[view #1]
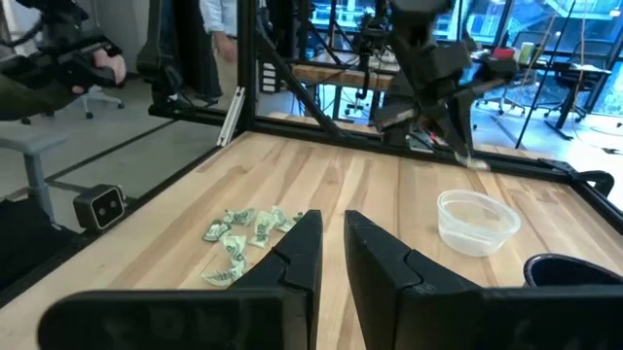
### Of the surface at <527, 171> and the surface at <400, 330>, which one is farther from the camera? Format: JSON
{"value": "surface at <527, 171>"}

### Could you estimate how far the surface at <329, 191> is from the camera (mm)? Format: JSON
{"value_mm": 548}

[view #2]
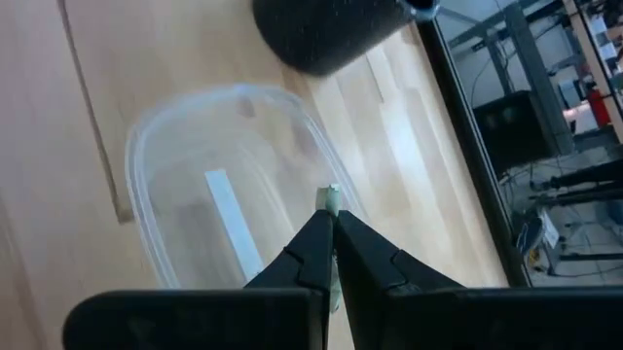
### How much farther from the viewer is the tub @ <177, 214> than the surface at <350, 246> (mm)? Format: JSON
{"value_mm": 70}

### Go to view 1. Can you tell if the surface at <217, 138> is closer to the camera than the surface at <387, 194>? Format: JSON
{"value": false}

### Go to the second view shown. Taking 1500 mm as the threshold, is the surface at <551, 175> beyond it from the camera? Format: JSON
{"value": true}

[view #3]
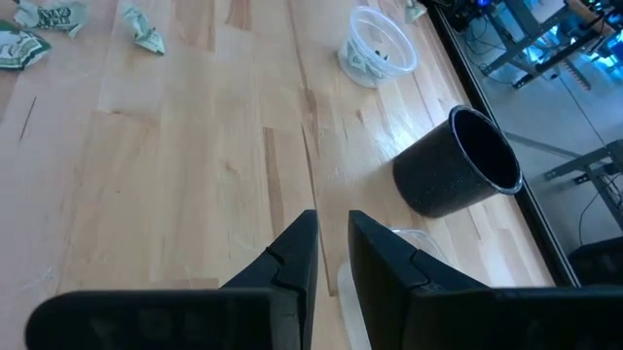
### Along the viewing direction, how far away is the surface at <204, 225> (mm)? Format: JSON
{"value_mm": 229}

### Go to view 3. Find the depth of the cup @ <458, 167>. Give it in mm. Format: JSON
{"value_mm": 290}

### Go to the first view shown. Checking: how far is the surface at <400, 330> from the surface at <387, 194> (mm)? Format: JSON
{"value_mm": 509}

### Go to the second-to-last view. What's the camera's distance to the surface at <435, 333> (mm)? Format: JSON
{"value_mm": 42}

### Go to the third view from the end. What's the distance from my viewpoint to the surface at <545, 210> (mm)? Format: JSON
{"value_mm": 545}

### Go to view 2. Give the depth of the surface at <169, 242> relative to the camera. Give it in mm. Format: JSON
{"value_mm": 146}

